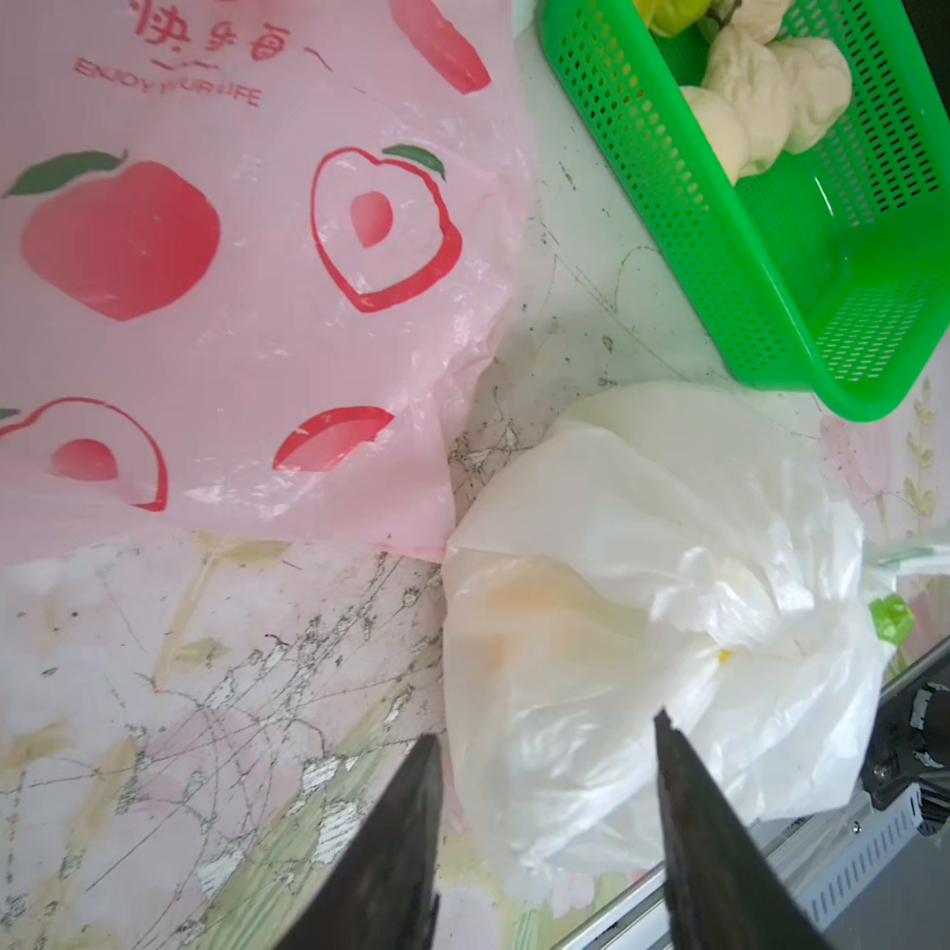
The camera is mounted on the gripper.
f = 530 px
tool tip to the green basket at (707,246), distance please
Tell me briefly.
About 32.7 cm.
